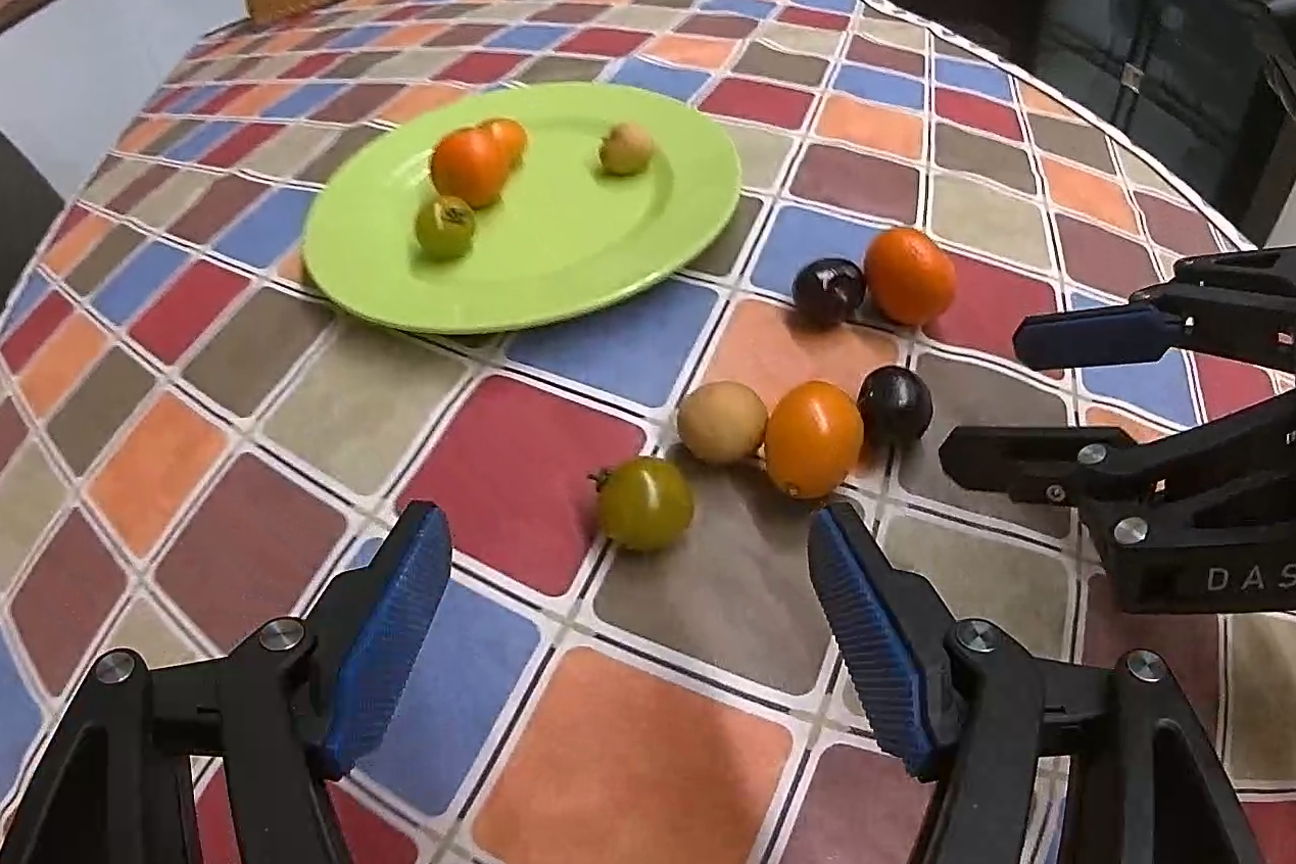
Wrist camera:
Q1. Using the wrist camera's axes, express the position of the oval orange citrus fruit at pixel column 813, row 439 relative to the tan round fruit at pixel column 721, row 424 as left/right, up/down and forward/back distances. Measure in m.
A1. right 0.026 m, down 0.003 m and back 0.013 m

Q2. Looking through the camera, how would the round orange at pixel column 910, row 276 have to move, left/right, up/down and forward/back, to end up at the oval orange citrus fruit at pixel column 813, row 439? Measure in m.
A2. left 0.052 m, down 0.054 m and back 0.043 m

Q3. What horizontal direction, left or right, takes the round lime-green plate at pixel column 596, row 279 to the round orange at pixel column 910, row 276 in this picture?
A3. right

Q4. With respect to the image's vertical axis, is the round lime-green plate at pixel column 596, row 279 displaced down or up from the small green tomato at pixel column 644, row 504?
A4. up

